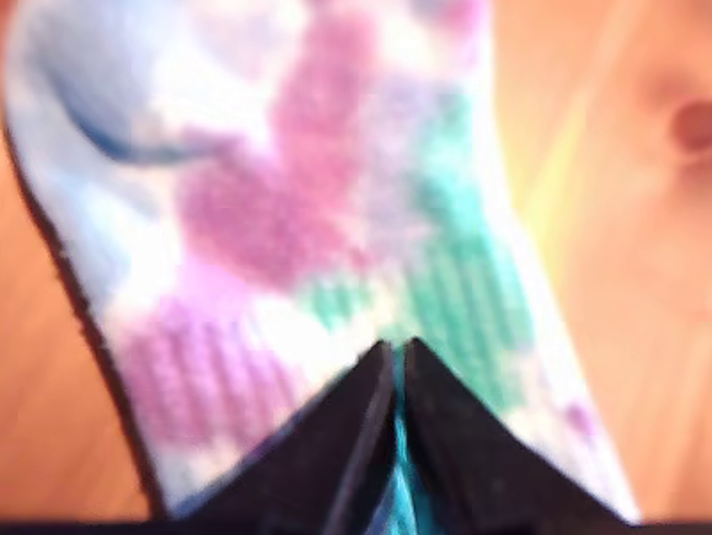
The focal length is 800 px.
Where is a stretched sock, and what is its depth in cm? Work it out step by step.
Position in the image: (245, 73)
Opposite edges: (54, 228), (489, 108)
Size in pixels = sqrt((489 - 54)**2 + (228 - 108)**2) = 451 px
True size ~ 8.1 cm
Depth = focal length * true size / size in pixels = 800 * 8.1 / 451 = 14.4 cm
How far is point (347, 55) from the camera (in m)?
0.152
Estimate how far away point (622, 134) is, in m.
0.166
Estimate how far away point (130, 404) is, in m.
0.129
